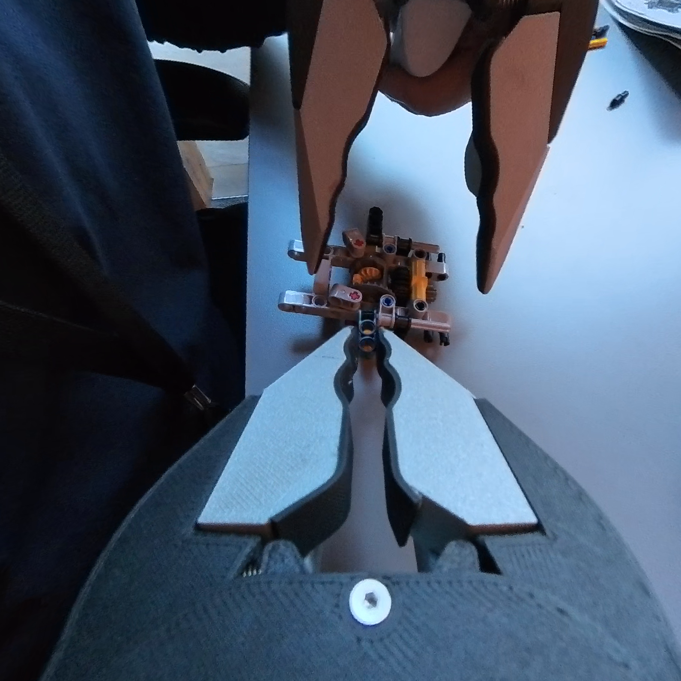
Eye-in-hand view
Point [349, 365] lies at roughly 11.2 centimetres from the camera.
Point [228, 154] lies at roughly 144.5 centimetres from the camera.
Point [629, 434] lies at roughly 14.9 centimetres from the camera.
Point [410, 425] lies at roughly 8.4 centimetres from the camera.
Point [600, 538] lies at roughly 5.6 centimetres from the camera.
Point [266, 324] lies at roughly 19.4 centimetres from the camera.
